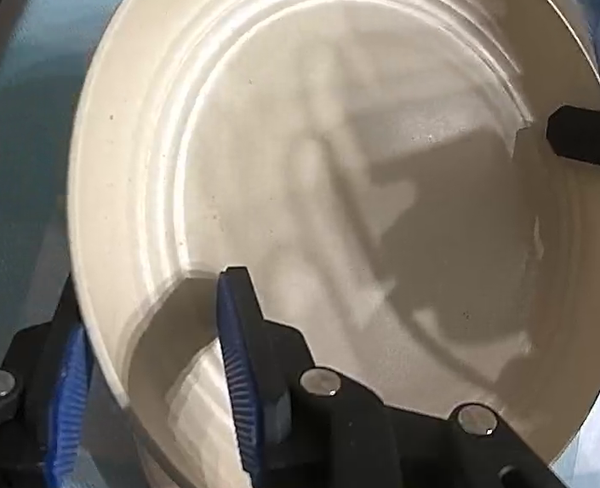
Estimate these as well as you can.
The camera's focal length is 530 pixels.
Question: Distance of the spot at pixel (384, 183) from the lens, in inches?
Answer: The spot at pixel (384, 183) sits about 7 inches away.

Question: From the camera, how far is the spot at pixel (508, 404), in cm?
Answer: The camera is 18 centimeters from the spot at pixel (508, 404).

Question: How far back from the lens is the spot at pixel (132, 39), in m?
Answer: 0.11 meters, roughly.

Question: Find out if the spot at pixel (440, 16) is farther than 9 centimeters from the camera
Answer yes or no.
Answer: Yes

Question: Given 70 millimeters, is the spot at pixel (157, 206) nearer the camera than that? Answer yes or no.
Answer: No

